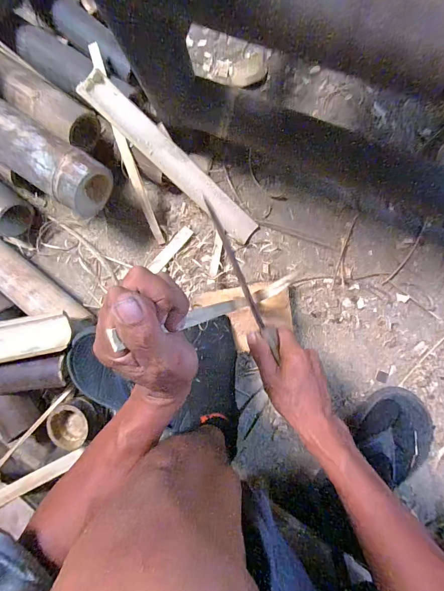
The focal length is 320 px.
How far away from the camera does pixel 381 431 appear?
1.691 feet

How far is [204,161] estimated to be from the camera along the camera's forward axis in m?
0.574

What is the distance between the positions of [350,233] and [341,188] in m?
0.080

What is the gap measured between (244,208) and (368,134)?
0.798 feet

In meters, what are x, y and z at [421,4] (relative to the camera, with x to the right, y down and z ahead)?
(0.296, -0.433, 0.471)

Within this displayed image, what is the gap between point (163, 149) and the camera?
0.524m

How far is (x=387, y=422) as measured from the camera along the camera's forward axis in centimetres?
51.6

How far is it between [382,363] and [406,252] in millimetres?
196

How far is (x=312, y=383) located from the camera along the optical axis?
1.212 ft

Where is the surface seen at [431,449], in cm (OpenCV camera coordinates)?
(35.1, 25.9, 53.3)

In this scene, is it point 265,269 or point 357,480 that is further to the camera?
point 265,269

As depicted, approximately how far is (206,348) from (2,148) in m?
0.438

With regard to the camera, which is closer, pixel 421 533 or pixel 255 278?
pixel 421 533

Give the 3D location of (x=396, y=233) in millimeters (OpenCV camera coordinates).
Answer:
(300, -108, 546)

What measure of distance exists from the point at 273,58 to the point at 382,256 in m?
0.402

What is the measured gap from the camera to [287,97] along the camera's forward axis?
0.557 m

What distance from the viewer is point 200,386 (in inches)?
19.65

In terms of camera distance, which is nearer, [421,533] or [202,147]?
[421,533]

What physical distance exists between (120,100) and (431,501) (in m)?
0.837

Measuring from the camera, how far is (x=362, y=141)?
54.6cm

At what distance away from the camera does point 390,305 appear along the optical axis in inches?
21.54
